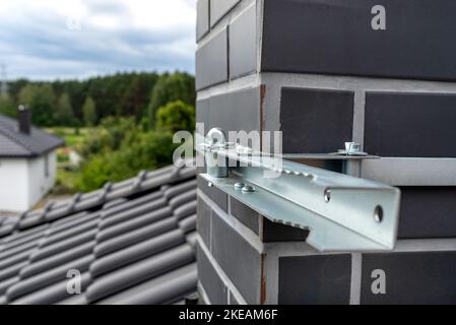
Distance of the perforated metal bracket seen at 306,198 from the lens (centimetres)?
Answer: 62.3 cm
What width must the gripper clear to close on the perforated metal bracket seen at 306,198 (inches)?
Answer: 2.2 in
